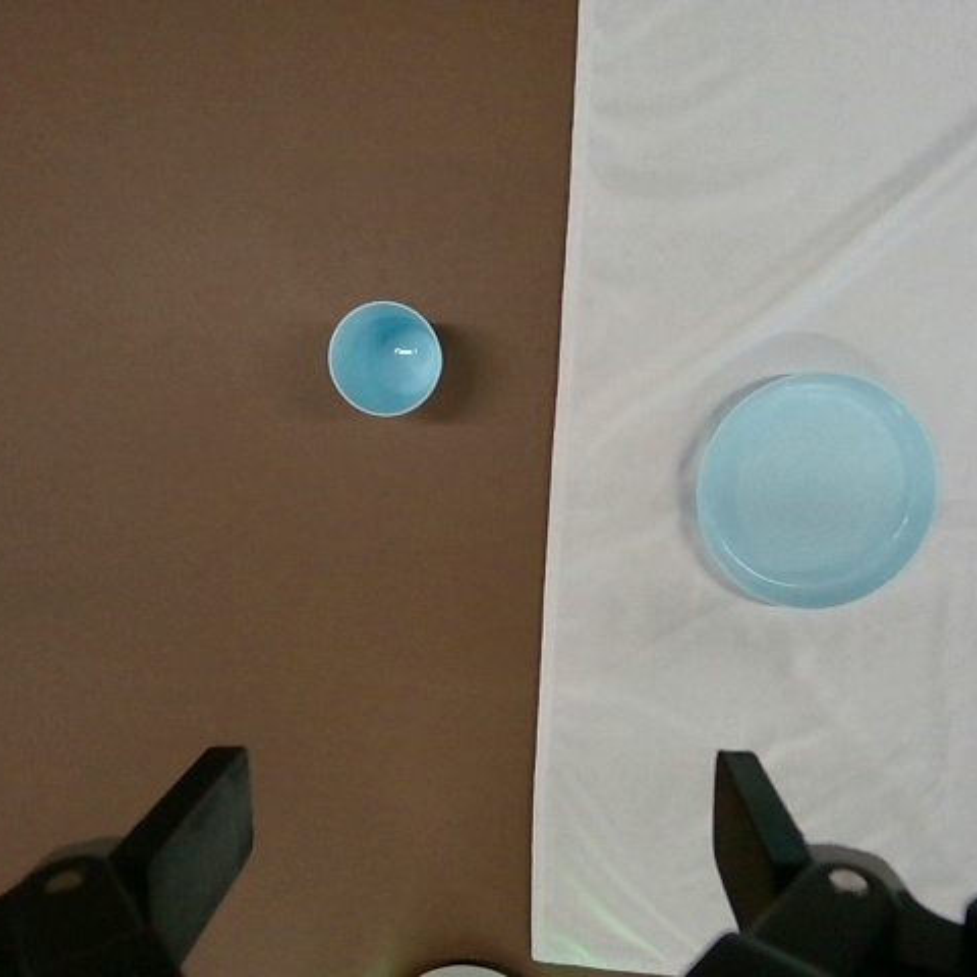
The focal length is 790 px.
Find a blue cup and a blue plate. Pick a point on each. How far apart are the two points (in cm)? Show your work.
Blue cup: at (385, 361), depth ~ 60.7 cm
Blue plate: at (815, 491), depth ~ 61.4 cm
Gap across the image ~ 34.8 cm
Depth gap = 61.4 - 60.7 = 0.7 cm
Distance = sqrt(gap across the image**2 + depth gap**2) = sqrt(34.8**2 + 0.7**2) = 34.8 cm
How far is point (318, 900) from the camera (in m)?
0.680
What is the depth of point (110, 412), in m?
0.617
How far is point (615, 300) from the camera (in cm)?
59.9
